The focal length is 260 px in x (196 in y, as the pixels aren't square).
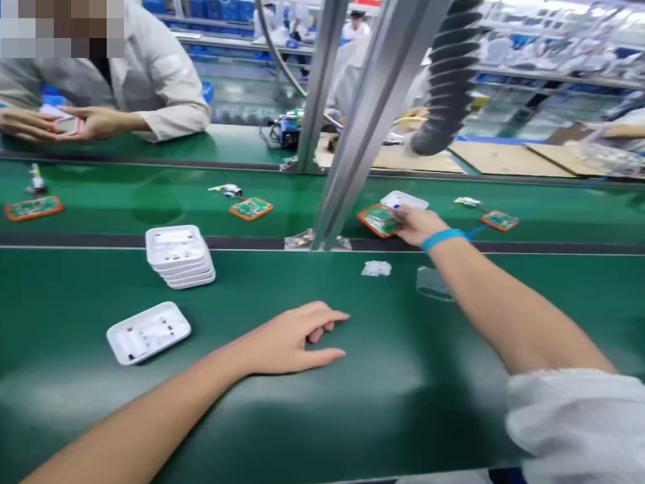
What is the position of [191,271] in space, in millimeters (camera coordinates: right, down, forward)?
(-182, 54, 343)

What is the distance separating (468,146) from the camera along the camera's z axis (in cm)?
101.5

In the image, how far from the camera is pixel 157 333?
318 millimetres

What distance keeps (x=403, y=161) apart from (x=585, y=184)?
2.391 feet

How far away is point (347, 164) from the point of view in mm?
303

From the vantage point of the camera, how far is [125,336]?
0.980 ft

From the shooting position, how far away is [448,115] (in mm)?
516

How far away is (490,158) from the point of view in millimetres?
957

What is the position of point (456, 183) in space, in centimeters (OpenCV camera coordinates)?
(42.3, -25.1, 87.6)

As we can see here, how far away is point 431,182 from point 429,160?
102 mm

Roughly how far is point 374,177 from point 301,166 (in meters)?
0.289

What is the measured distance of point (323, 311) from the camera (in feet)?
1.084

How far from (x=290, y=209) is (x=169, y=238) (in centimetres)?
52.5

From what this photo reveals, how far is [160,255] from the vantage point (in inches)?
12.75

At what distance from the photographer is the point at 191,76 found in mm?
704

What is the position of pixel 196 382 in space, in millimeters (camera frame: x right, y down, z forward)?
(-126, 185, 252)
